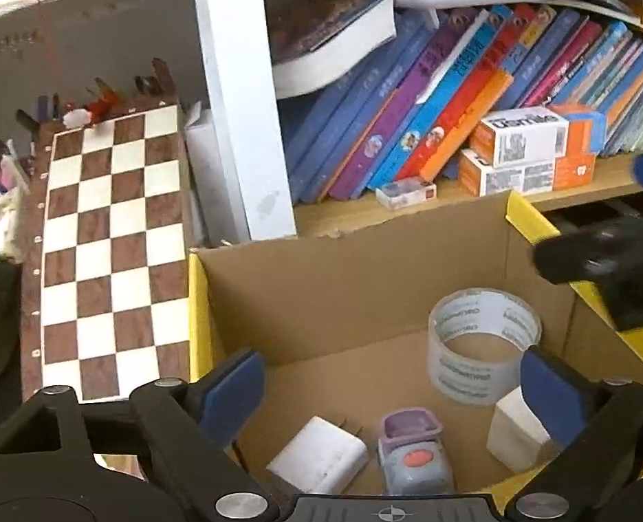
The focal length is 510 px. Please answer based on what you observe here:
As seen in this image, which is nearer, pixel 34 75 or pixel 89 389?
pixel 89 389

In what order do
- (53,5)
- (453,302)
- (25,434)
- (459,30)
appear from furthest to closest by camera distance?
(53,5)
(459,30)
(453,302)
(25,434)

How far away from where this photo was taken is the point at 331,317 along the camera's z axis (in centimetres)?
38.7

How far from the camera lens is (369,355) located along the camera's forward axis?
40.3 cm

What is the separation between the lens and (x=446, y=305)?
37.8 centimetres

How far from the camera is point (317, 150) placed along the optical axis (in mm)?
497

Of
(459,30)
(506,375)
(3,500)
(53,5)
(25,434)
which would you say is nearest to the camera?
(3,500)

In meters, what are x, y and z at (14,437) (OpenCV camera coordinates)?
(-0.058, 0.033, 0.079)

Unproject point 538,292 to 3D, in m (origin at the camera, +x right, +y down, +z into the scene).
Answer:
(0.155, 0.024, 0.347)

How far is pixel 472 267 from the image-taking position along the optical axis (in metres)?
0.389

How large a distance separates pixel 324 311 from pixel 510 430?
16.3 cm

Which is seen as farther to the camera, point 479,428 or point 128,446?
point 479,428

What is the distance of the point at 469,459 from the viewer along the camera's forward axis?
0.312 meters

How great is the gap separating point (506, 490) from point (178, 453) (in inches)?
6.00

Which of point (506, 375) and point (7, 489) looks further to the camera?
point (506, 375)

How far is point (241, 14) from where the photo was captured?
33.0cm

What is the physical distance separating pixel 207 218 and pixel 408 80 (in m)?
0.241

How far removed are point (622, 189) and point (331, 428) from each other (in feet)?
1.403

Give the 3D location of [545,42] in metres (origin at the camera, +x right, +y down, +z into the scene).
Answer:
(0.232, -0.232, 0.472)

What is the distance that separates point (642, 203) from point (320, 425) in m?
0.616

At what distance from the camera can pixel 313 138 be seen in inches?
19.30

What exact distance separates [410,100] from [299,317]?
0.810ft

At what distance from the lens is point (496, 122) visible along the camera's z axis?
469 mm
